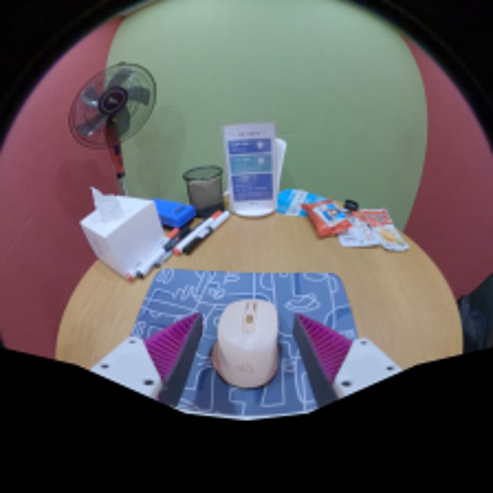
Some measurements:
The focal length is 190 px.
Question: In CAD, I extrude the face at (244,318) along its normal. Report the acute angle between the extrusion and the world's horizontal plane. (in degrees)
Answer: 72

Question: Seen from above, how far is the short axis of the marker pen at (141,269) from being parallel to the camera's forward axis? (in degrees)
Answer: 58

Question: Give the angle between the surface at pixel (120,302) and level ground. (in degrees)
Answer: 0

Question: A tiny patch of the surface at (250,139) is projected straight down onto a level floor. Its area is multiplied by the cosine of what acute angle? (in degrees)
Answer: 83

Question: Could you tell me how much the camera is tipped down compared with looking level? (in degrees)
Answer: 41

